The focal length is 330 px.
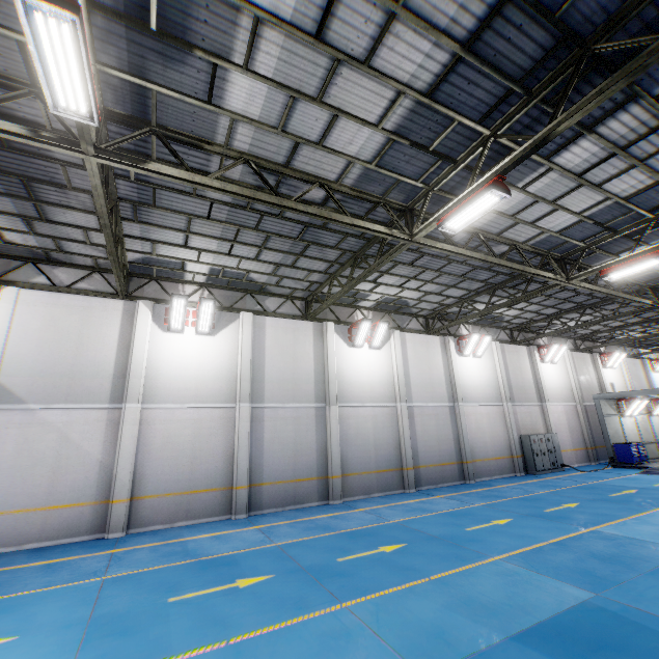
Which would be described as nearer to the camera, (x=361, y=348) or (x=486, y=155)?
(x=486, y=155)

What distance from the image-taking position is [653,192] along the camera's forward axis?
963 cm

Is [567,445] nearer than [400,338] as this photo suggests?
No

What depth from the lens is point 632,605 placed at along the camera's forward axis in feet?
18.1

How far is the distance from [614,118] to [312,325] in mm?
12013

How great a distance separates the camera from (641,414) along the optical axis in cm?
2371

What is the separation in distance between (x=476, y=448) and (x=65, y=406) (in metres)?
18.9

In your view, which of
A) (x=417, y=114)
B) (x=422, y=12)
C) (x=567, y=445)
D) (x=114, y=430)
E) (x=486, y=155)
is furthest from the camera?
(x=567, y=445)

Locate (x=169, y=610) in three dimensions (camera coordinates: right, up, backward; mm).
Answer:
(-2865, -5037, -5930)

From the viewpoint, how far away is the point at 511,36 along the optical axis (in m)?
5.59

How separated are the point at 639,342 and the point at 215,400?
114 ft

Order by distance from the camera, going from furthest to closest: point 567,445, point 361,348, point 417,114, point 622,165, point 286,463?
point 567,445, point 361,348, point 286,463, point 622,165, point 417,114

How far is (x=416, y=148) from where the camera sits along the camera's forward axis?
777cm

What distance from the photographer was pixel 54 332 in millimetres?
11339

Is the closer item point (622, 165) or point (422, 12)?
point (422, 12)

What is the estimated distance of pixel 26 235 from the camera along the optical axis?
10368mm

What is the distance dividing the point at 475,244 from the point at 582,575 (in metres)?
9.63

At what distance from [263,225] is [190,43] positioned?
5150 mm

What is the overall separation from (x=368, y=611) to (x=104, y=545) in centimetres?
848

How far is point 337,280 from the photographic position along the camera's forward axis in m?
13.4

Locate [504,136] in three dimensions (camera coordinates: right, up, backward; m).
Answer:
(3.70, 4.07, -7.02)

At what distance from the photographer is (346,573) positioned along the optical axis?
7.17 metres

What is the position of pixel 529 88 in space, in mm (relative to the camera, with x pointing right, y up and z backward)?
(3893, 4682, -6478)
